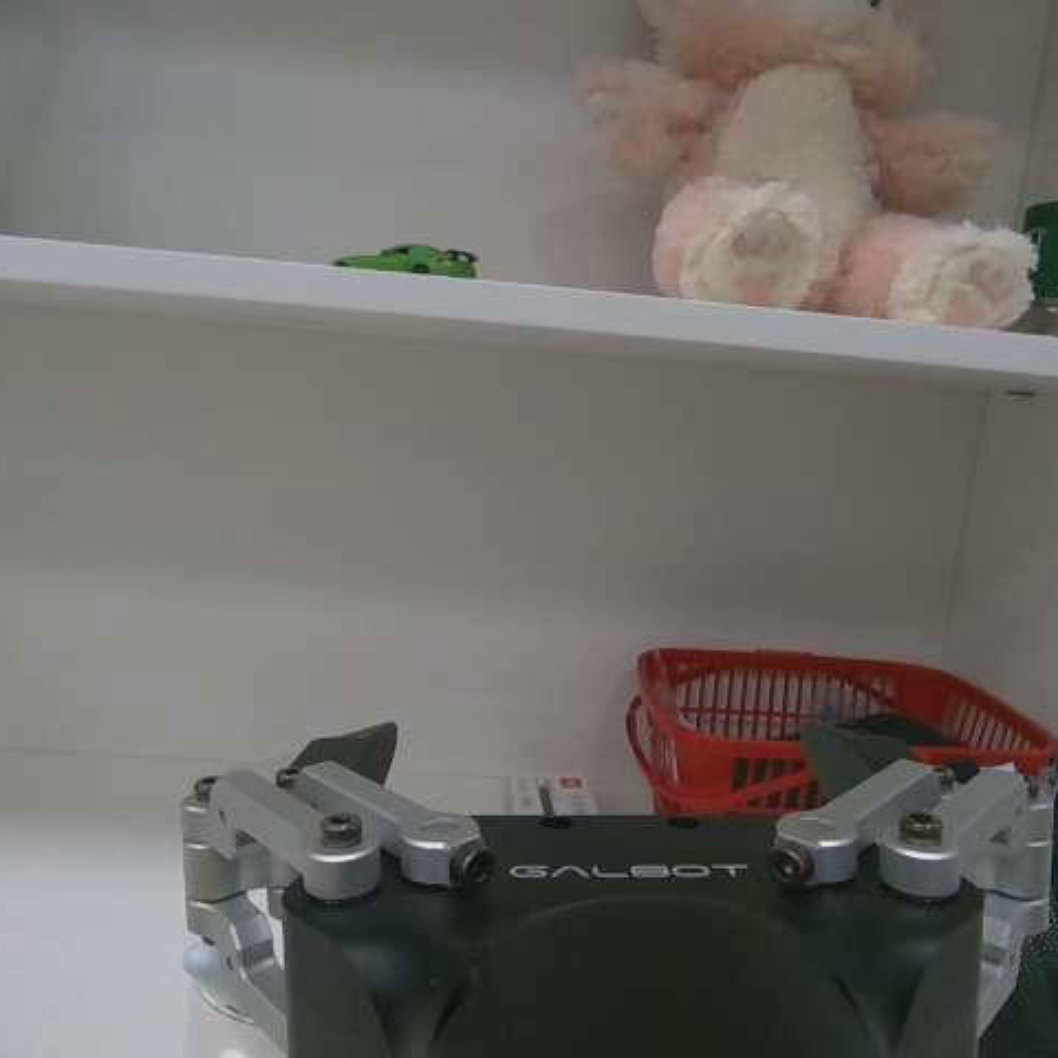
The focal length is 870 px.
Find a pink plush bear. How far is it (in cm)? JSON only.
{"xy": [805, 243], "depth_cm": 41.6}
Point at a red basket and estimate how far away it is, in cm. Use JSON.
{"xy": [697, 739], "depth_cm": 49.9}
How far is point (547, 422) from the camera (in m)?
0.630
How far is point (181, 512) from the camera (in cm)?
62.6
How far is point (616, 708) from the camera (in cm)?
67.3
